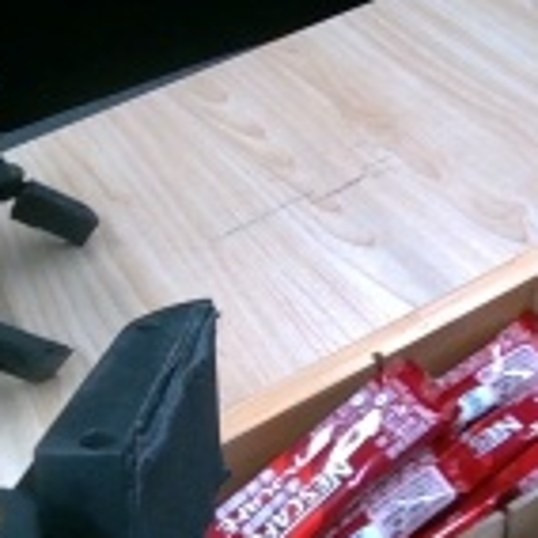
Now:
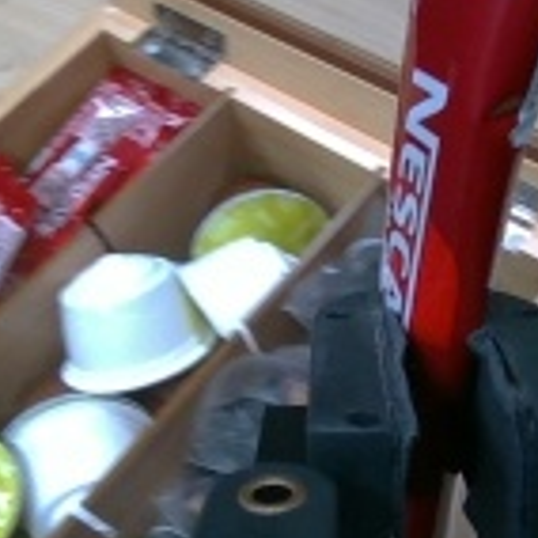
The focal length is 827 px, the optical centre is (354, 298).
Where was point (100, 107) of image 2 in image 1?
[507, 354]
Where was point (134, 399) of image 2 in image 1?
out of view
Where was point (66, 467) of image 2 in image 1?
out of view
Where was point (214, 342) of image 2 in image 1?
out of view
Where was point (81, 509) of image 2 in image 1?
out of view
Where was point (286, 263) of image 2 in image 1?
out of view
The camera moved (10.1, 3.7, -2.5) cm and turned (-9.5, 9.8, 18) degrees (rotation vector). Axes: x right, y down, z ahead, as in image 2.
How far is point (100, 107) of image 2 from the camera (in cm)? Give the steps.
In image 1: (507, 354)
Lens distortion: small
Corrected for the turn = (507, 354) rotated by (9.5, -9.8, -18) degrees = (355, 191)
Parallax in x = 355 - 100 = 255 px
Pixels from centre = 355 - 354 = 1 px
Depth = (focal length * move right - pixels from centre * move ahead) / parallax = (827 * 10.1 - 1 * (-2.5)) / 255 = (8352.7 - (-2.5)) / 255 = 8355.2 / 255 = 32.8 cm
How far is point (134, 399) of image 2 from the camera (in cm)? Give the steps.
In image 1: out of view, so can't triangulate
Estimated depth ≈ 26.5 cm
